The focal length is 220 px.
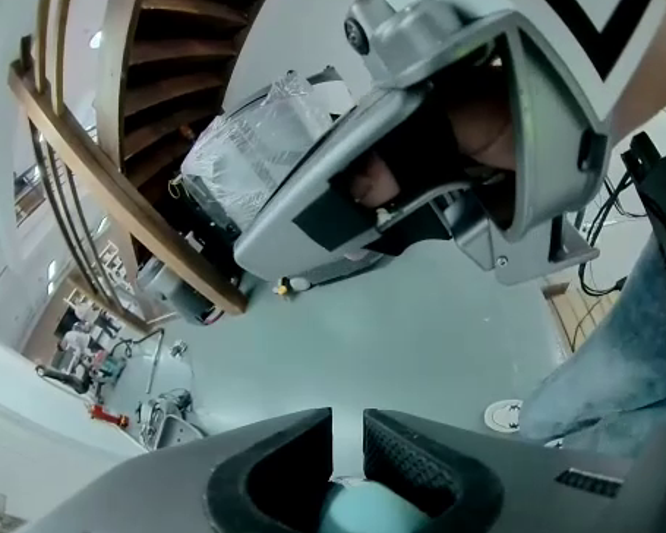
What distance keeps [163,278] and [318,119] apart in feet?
5.31

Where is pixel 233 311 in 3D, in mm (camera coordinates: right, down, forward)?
(-856, 362, 1791)

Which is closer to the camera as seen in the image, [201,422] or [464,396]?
[464,396]

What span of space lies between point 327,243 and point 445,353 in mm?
1009

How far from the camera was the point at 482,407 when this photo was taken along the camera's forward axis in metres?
0.65

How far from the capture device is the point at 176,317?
2439 millimetres

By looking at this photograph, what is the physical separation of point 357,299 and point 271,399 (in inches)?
31.24

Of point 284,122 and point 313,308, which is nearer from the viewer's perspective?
point 284,122

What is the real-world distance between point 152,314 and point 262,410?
247.6 centimetres

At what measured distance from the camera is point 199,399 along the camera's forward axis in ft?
4.52

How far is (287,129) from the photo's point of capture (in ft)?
3.13

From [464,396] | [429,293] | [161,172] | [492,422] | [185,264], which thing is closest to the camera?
[492,422]

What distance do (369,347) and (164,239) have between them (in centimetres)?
147.5

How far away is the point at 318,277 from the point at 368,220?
4.680 ft

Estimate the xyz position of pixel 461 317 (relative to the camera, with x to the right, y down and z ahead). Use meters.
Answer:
(0.631, 0.233, 0.959)

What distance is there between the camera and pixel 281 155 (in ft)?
3.32

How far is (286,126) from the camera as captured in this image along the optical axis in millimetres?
947

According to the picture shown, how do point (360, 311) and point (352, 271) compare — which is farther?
point (352, 271)

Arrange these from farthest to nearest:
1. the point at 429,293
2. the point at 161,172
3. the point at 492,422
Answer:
the point at 161,172 → the point at 429,293 → the point at 492,422

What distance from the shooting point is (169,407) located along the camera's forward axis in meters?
1.25

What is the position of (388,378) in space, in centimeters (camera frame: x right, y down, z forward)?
(25.8, 51.9, 92.1)

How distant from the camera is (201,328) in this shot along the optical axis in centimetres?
199.0

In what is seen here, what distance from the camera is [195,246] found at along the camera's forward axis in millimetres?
1857
